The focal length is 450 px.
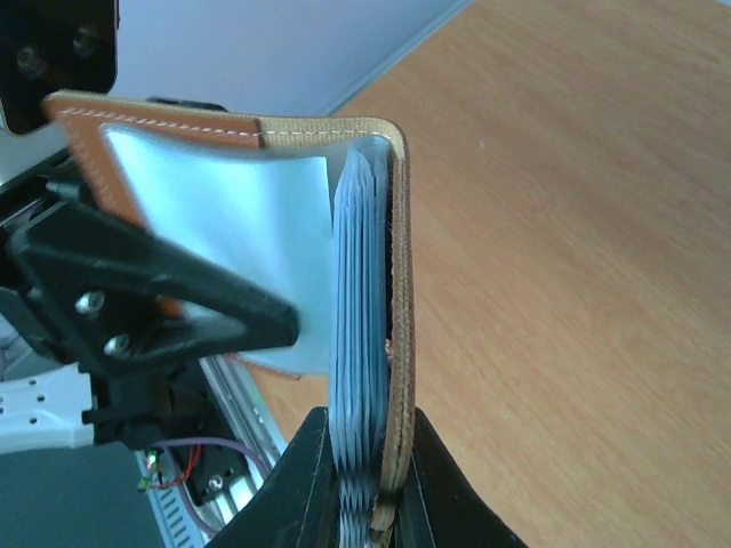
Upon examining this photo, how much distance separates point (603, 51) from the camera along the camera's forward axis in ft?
1.77

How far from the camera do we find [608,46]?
0.54m

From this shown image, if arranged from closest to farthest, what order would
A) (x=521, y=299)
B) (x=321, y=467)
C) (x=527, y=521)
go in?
(x=321, y=467), (x=527, y=521), (x=521, y=299)

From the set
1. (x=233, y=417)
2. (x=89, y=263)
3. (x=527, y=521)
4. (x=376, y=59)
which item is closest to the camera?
(x=89, y=263)

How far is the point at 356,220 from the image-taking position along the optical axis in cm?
8.2

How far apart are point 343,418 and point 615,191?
49.4 cm

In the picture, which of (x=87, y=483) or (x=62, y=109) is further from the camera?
(x=87, y=483)

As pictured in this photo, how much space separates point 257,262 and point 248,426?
43.4 cm

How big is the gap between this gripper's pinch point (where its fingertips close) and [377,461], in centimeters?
2.3

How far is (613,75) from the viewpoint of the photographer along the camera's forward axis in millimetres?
522

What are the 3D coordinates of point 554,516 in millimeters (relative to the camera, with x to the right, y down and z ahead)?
(165, 211, 382)

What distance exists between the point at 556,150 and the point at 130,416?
51.9 centimetres

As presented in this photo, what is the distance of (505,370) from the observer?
0.44m

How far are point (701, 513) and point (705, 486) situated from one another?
0.02 metres

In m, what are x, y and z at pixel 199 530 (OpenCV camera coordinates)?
(-0.174, 0.278, 0.476)

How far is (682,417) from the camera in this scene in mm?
379

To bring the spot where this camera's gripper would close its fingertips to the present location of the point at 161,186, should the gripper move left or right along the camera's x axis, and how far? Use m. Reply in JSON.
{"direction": "left", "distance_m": 0.053}

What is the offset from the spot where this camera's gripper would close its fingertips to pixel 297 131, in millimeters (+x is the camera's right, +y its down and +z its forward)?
(-14, -64, 1)

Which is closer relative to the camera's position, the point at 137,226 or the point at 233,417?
the point at 137,226

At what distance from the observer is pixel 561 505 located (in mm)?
383

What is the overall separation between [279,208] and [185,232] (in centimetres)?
3.4

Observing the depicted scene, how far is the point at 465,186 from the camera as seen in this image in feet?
1.74

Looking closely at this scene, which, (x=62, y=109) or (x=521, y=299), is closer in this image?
(x=62, y=109)

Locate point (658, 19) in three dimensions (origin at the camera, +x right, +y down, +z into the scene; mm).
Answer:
(353, -299, 529)

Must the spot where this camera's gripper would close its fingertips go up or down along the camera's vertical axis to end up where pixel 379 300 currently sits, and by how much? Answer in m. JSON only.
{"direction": "up", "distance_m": 0.029}

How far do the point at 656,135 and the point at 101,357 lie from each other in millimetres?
549

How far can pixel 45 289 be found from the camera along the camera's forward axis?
0.427ft
